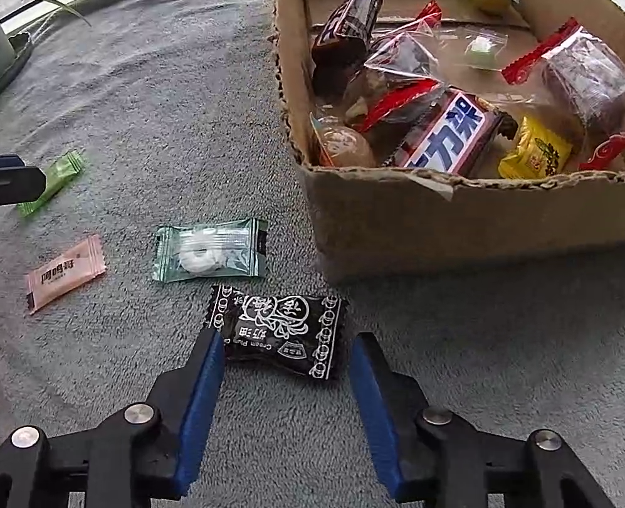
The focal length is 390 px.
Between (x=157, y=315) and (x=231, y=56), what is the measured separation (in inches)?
6.53

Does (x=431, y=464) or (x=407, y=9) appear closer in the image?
(x=431, y=464)

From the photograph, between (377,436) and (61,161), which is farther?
(61,161)

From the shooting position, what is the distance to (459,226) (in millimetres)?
98

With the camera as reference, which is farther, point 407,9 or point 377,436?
point 407,9

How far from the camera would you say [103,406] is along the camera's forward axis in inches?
4.93

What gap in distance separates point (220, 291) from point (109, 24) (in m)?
0.311

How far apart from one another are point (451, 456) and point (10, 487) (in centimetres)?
8.7

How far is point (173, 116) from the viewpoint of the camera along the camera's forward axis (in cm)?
19.5

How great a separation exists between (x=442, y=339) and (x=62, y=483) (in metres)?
0.120

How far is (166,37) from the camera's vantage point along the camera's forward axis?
24.3 cm

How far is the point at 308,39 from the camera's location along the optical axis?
0.659 feet

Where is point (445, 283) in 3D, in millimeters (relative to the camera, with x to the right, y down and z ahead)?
(49, 11, 135)

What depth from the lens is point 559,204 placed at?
3.34 inches

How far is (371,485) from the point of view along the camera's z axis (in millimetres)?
107

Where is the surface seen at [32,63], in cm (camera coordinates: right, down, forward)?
(-27.8, -19.2, 27.8)

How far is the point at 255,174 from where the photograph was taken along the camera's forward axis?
0.168 meters

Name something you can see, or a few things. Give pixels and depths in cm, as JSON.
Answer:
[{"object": "pale green mint packet", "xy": [210, 252], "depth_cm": 14.7}, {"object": "black candy packet", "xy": [279, 333], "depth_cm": 12.8}, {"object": "cardboard box", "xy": [486, 217], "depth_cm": 9.2}, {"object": "pink sachet", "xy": [66, 274], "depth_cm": 15.1}]
